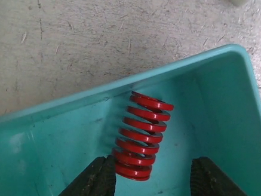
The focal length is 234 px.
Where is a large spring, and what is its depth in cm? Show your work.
Pixel: (143, 136)
Edge pixels: (125, 177), (153, 98)
Size in pixels = √((153 - 125)² + (177 - 98)²) = 84 px
Real size ≈ 5.0 cm
Distance from the camera = focal length · real size / size in pixels = 234 · 5.0 / 84 = 13.9 cm
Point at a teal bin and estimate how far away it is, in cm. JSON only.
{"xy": [240, 116], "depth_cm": 12.2}
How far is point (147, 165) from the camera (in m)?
0.144
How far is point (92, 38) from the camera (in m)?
0.171
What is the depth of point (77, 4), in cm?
17.0
